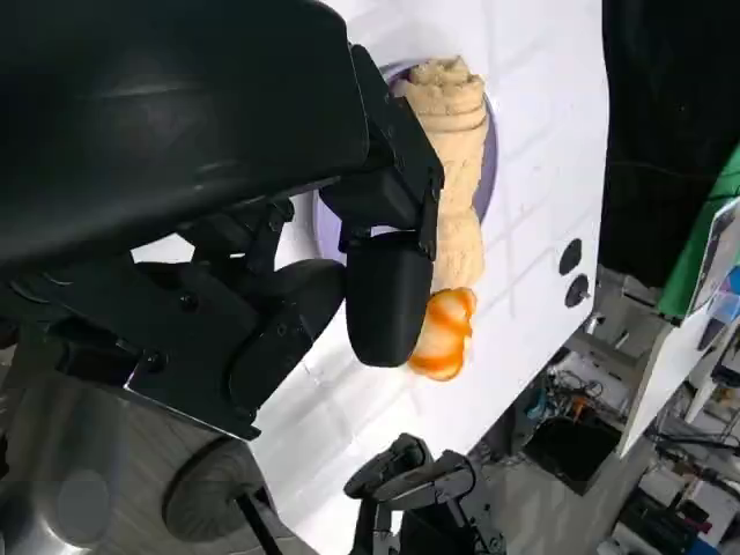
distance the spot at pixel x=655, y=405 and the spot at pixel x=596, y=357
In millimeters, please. Looks like 190 millimeters.
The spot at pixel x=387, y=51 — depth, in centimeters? It's 32.4 centimeters away.
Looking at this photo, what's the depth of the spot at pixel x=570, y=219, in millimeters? It's about 608 millimeters away.
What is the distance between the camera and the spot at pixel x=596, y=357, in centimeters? Close to 126.9 centimeters.
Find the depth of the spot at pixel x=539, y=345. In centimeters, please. Depth: 70.5 centimeters.
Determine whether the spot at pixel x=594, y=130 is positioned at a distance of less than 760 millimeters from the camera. yep
